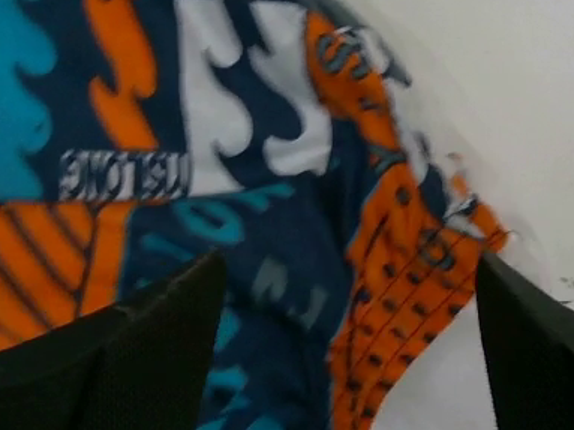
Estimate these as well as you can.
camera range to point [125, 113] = 243 millimeters
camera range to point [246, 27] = 236 millimeters
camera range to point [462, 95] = 252 millimeters
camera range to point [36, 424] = 73 millimeters
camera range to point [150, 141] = 243 millimeters
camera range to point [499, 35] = 249 millimeters
